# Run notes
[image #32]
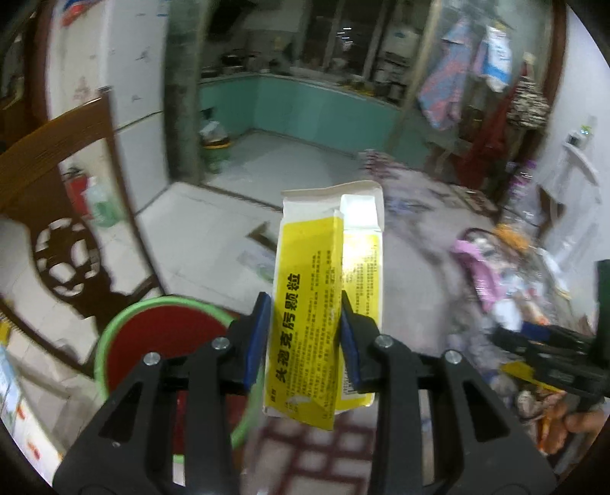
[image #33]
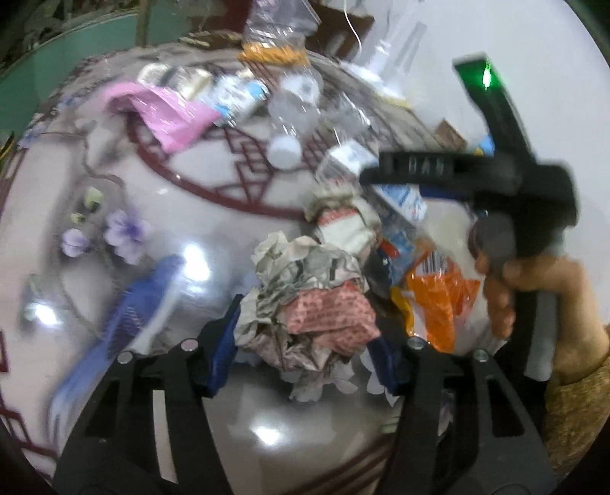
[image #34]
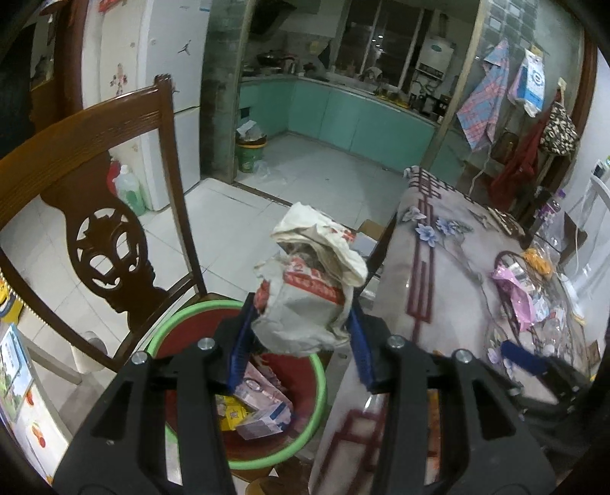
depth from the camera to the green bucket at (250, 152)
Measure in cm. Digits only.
174.3
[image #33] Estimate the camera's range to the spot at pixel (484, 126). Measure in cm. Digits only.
41.3
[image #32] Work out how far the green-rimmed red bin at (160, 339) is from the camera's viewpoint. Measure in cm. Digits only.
32.6
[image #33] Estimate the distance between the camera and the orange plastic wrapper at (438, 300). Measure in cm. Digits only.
13.6
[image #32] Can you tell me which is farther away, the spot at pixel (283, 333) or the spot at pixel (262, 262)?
spot at pixel (262, 262)
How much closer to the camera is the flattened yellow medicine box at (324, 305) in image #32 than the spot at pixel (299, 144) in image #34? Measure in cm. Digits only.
240.9
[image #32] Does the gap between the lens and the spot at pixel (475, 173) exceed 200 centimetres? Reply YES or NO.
NO
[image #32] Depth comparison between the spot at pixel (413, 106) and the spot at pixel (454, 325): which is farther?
spot at pixel (413, 106)
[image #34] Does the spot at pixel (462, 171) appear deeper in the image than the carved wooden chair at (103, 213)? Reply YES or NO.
YES
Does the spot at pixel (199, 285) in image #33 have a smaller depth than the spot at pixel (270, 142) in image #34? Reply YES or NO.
YES
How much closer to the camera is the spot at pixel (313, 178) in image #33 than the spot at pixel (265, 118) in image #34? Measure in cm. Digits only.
186.4
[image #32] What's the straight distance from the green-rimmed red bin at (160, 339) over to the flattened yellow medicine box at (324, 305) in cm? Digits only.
37.2
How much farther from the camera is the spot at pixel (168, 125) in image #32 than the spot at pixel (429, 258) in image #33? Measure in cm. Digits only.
121.0
